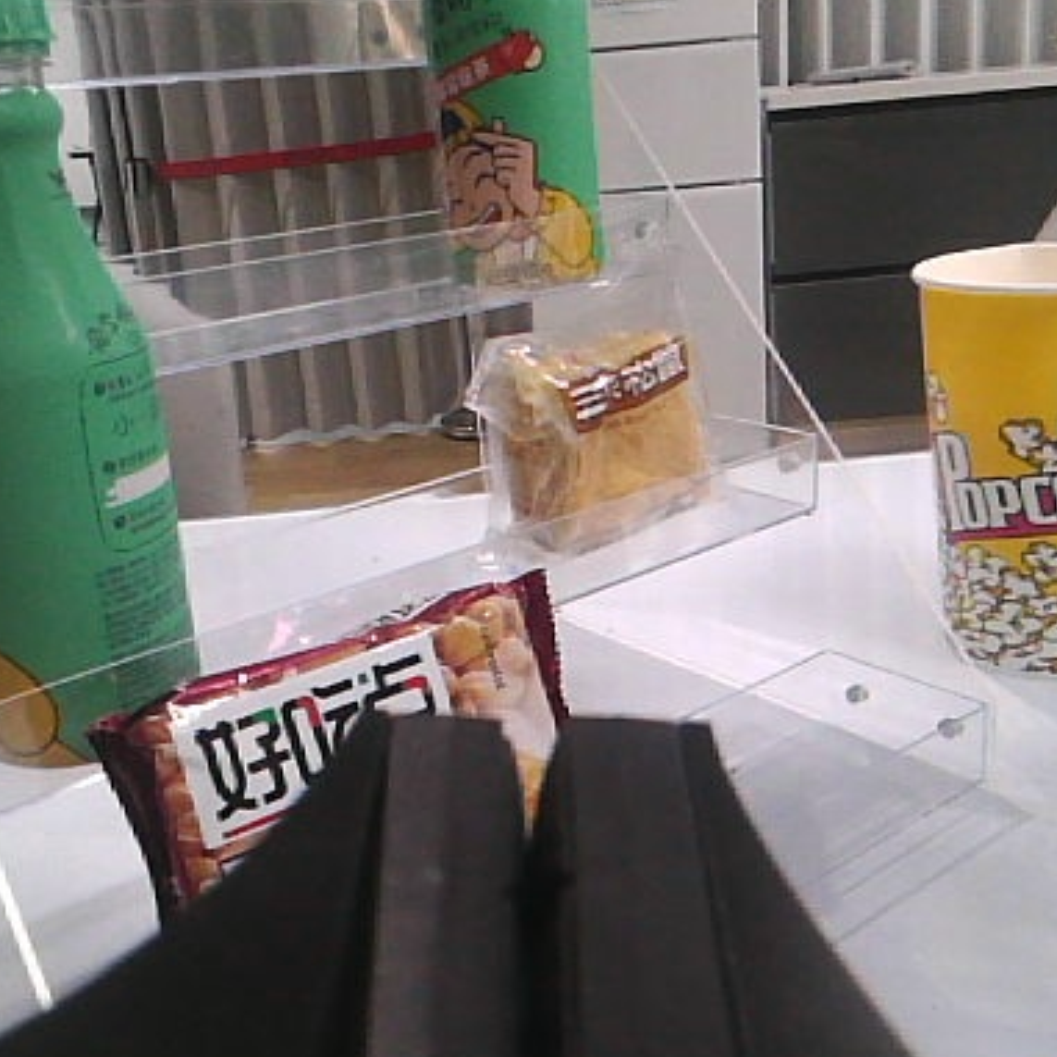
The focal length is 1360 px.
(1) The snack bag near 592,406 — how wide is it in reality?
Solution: About 8.3 centimetres, judging by the image.
